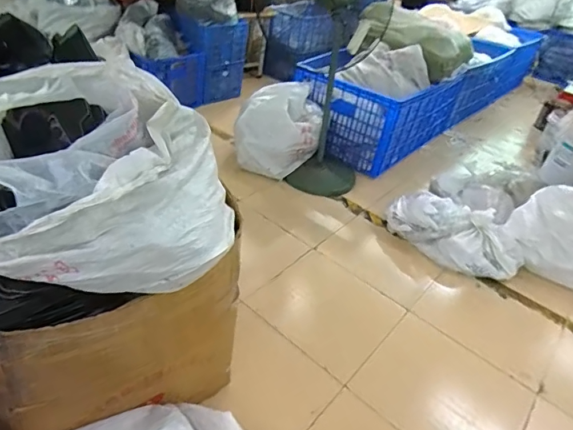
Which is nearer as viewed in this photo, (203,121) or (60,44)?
(203,121)

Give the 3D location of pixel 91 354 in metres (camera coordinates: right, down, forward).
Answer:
(-0.418, 0.298, 0.920)

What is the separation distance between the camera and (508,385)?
5.474ft

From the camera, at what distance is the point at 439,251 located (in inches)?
81.31

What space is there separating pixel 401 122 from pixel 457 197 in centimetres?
49.9

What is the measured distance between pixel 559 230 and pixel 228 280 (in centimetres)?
156.6

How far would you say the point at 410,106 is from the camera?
8.050ft

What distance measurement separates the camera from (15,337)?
80.5 centimetres

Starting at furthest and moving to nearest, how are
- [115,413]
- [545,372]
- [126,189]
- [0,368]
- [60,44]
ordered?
[545,372]
[60,44]
[115,413]
[0,368]
[126,189]

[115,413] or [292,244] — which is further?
[292,244]

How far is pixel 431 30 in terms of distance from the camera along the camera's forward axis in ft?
8.23

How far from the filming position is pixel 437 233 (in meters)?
2.09

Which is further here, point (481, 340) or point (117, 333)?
point (481, 340)

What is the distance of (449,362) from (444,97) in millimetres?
1677

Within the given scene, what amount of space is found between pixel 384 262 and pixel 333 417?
0.85 meters

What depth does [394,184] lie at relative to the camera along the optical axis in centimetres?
265.5

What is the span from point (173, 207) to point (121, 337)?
0.32 meters

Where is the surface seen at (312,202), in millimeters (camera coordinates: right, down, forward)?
(137, -73, 2398)

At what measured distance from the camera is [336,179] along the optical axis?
2605mm

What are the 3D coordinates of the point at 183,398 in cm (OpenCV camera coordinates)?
(-29.8, 52.2, 126.5)

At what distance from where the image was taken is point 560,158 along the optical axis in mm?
2394

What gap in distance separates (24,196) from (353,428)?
1.21 meters

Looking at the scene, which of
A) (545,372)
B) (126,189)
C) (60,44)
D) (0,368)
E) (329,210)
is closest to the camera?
(126,189)
